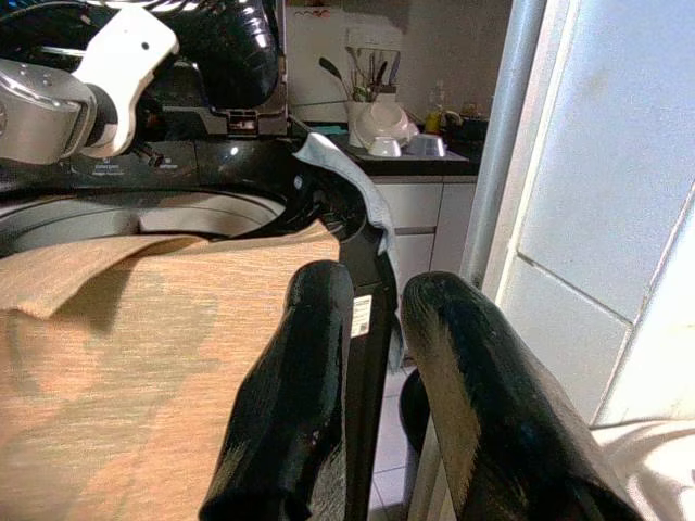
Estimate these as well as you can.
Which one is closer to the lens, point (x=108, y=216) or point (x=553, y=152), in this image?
Point (x=553, y=152)
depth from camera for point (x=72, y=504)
0.408 meters
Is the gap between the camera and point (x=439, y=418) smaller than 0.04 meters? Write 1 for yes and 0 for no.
0
